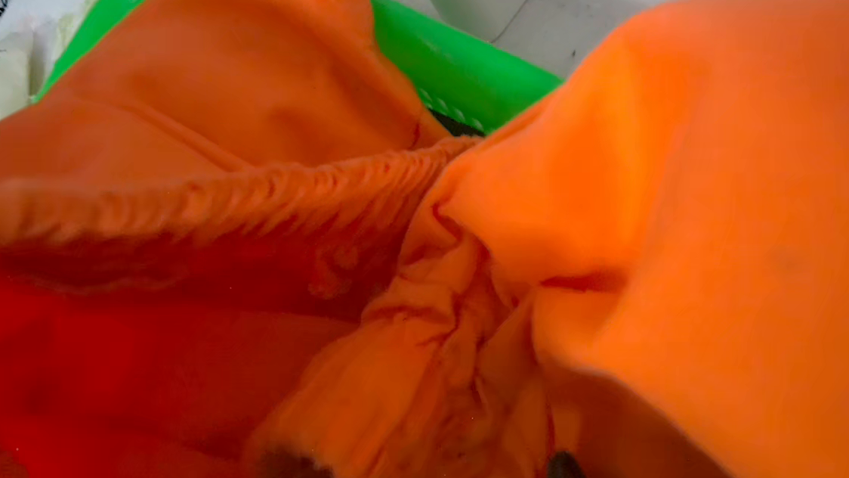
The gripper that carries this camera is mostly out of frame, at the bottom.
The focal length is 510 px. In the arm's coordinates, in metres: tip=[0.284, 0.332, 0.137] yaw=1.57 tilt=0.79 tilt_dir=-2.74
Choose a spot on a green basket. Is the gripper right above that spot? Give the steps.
Green basket: at (480, 85)
Going straight down, the gripper lands at: (462, 477)
Offset right in the picture ≈ -0.006 m (measured in the arm's xy plane; from this camera angle, the point appears right of the landing spot)
Offset up in the picture ≈ 0.087 m
Picture right, in the arm's axes = (cos(yaw), sin(yaw)) = (cos(1.57), sin(1.57)) = (0.001, 1.000)
Picture up, in the arm's axes = (-sin(yaw), cos(yaw)) = (-1.000, 0.001)
Move = offset right × picture right + offset up × picture up = -0.006 × (0.001, 1.000) + 0.087 × (-1.000, 0.001) = (-0.087, -0.006) m
Target = tip + move = (0.284, 0.332) + (-0.087, -0.006) = (0.197, 0.326) m
Length of the move = √((-0.087)² + (-0.006)²) = 0.087 m
Lined up (within 0.02 m)? 0.087 ≥ 0.02, so no
